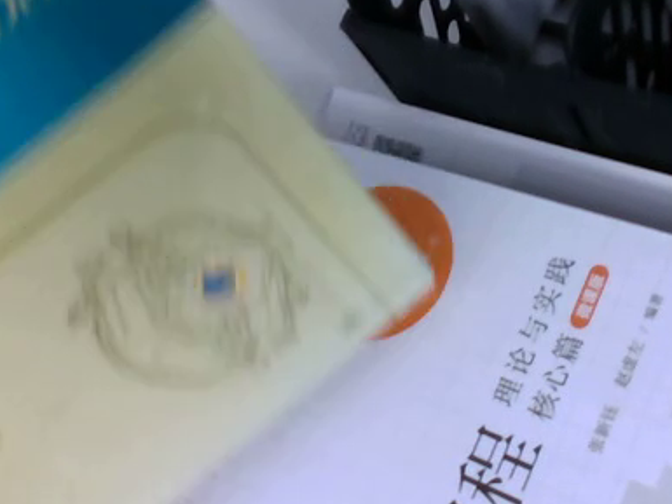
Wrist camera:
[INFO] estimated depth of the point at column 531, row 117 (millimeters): 342
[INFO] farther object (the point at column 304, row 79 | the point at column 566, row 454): point at column 304, row 79
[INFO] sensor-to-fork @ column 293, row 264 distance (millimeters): not in the image
